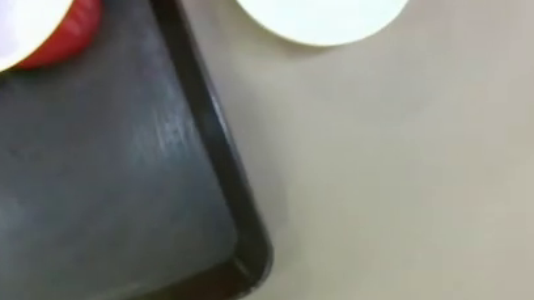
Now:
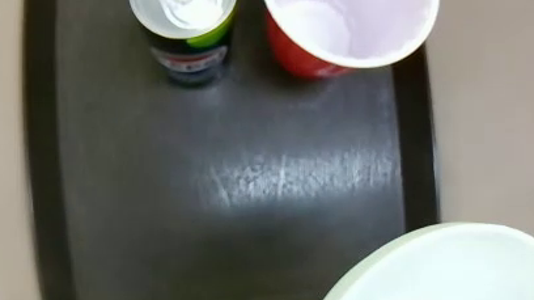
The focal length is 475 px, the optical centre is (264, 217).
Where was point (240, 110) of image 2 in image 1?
[3, 118]
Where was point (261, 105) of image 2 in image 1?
[21, 104]
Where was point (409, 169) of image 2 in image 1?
[201, 117]
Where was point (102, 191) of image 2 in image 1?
out of view
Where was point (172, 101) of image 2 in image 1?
out of view
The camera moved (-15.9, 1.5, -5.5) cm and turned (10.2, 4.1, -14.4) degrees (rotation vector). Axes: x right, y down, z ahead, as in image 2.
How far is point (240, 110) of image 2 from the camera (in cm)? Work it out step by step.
In image 1: (3, 118)
Lens distortion: too large to triangulate
Estimated depth ~ 33.0 cm
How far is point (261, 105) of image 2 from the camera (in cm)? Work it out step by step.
In image 1: (21, 104)
Lens distortion: too large to triangulate
Estimated depth ~ 33.2 cm
